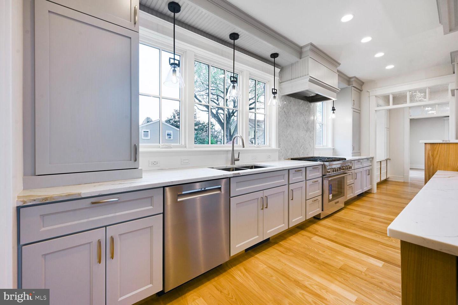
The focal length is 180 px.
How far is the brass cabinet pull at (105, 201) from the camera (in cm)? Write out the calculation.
Opposite edges: (91, 203), (119, 199)
Actual size ≈ 17.1 cm
Size in pixels = √((119 − 91)² + (203 − 199)²) = 28 px
Depth = focal length × actual size ÷ size in pixels = 180 × 17.1 ÷ 28 = 109.9 cm
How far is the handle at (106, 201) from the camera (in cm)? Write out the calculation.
Opposite edges: (90, 203), (119, 199)
Actual size ≈ 17.2 cm
Size in pixels = √((119 − 90)² + (203 − 199)²) = 29 px
Depth = focal length × actual size ÷ size in pixels = 180 × 17.2 ÷ 29 = 106.8 cm
